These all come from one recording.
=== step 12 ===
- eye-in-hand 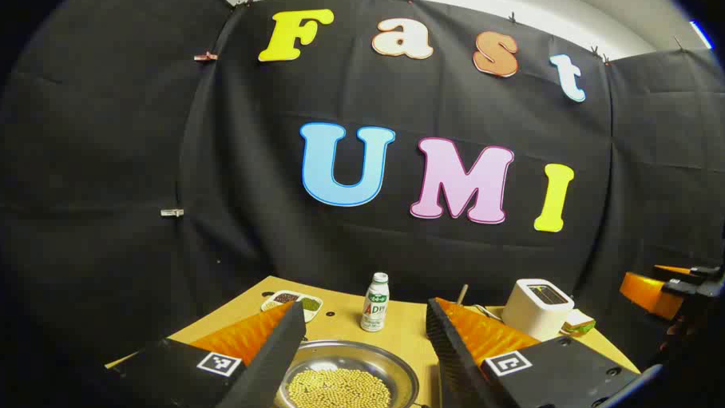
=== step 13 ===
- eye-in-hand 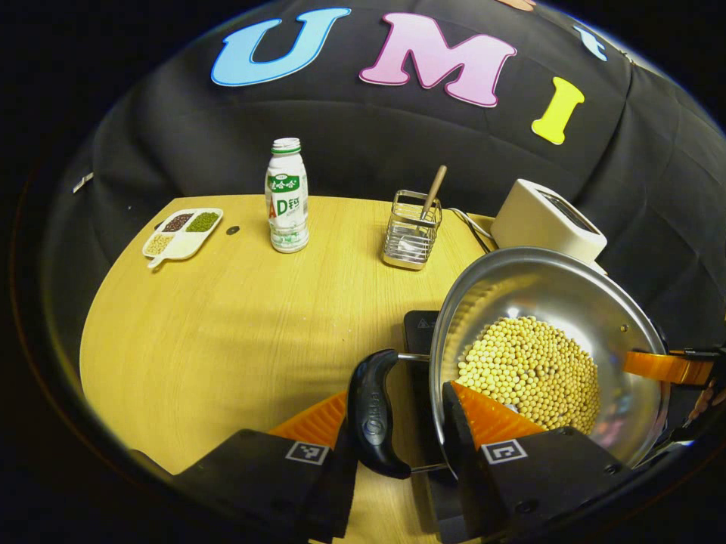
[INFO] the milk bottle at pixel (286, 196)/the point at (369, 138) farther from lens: the point at (369, 138)
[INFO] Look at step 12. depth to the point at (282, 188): 0.891 metres
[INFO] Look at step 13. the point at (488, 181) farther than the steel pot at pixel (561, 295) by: 0.415 metres
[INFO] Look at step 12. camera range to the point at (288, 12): 0.837 metres
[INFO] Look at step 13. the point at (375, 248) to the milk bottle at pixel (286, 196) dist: 0.184 metres
